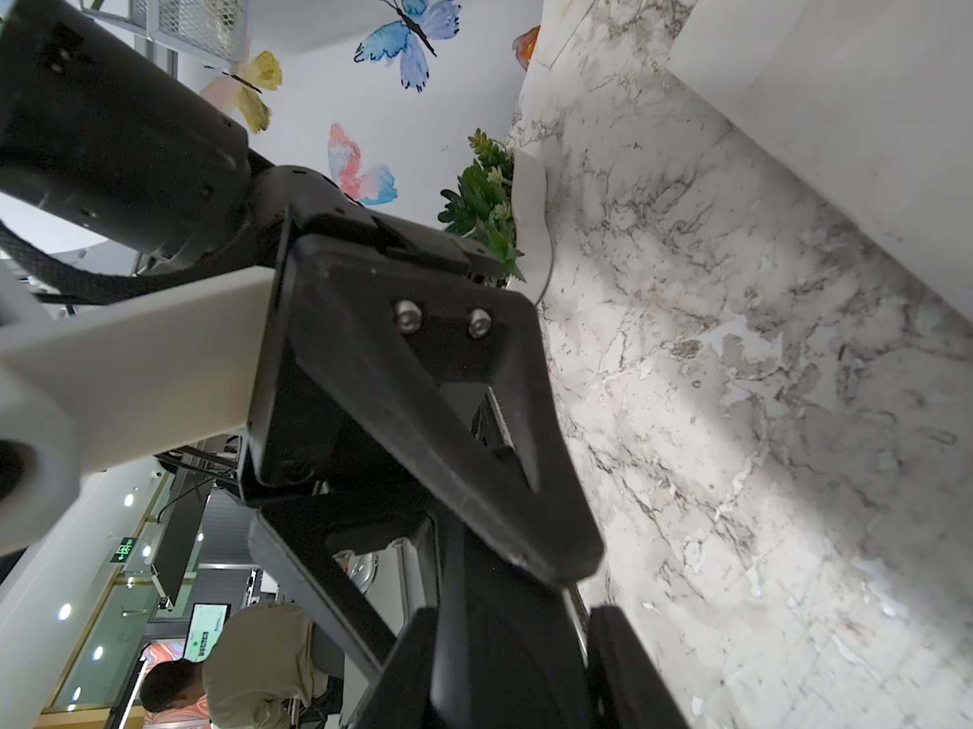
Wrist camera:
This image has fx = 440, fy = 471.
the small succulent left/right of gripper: left
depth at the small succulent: 385 mm
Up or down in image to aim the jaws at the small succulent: up
